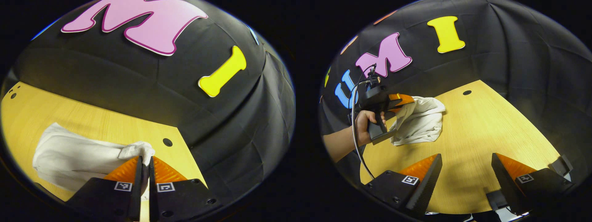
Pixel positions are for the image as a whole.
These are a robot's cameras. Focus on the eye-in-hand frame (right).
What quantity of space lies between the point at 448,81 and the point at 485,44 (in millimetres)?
387

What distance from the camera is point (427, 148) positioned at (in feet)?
1.197

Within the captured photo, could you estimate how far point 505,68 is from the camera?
520mm

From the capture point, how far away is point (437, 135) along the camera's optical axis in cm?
39.3

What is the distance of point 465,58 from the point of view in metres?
0.533

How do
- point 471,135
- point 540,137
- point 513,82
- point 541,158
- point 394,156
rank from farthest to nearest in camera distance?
point 513,82, point 394,156, point 471,135, point 540,137, point 541,158

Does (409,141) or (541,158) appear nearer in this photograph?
(541,158)

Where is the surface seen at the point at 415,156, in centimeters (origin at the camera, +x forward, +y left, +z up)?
(35.5, 12.7, -20.9)

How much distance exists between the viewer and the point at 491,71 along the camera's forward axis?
584 millimetres

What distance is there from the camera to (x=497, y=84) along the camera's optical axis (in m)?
0.632

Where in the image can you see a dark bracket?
(561, 164)

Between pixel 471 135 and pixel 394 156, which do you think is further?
pixel 394 156

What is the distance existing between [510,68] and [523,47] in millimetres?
201

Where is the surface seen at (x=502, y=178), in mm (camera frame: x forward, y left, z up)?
(73, -61, -89)

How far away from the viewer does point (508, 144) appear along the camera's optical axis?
0.222m

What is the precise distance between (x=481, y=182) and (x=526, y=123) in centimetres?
24.8

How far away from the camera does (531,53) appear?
0.967ft

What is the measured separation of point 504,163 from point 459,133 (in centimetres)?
26.8
